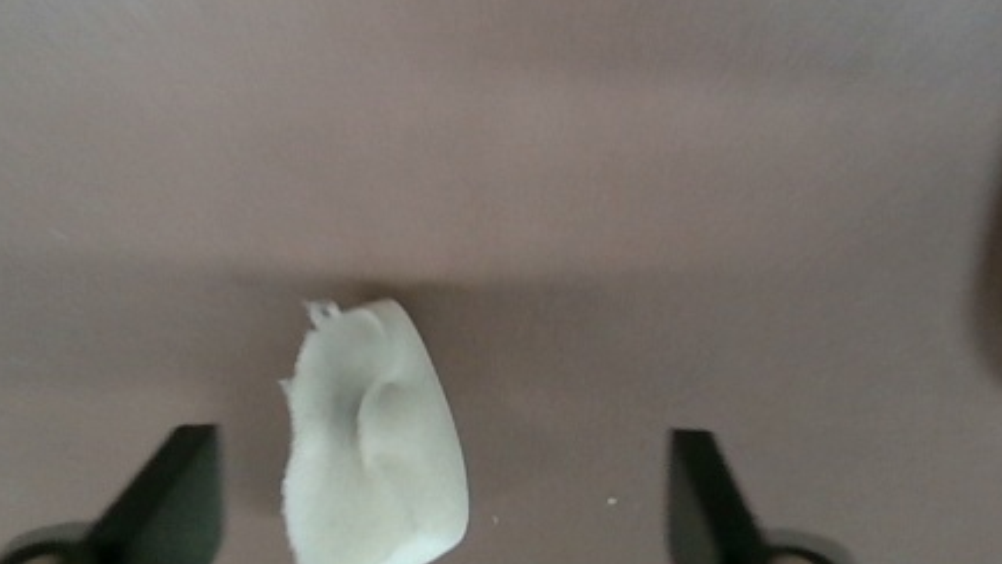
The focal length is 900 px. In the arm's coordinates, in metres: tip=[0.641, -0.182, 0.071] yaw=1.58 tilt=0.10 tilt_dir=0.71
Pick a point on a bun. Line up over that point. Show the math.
Bun: at (369, 451)
Going straight down, the gripper lands at: (440, 336)
Offset right in the image ≈ -0.018 m
Offset up in the image ≈ -0.016 m
Image right, in the arm's axes = (cos(yaw), sin(yaw)) = (cos(1.58), sin(1.58)) = (-0.009, 1.000)
Image up, in the arm's axes = (-sin(yaw), cos(yaw)) = (-1.000, -0.009)
Move = offset right × image right + offset up × image up = -0.018 × (-0.009, 1.000) + (-0.016) × (-1.000, -0.009) = (0.016, -0.018) m
New position = tip + move = (0.641, -0.182) + (0.016, -0.018) = (0.657, -0.200) m
Length of the move = √(0.016² + (-0.018)²) = 0.024 m
Lined up before moving (within 0.02 m)? 0.024 ≥ 0.02, so no
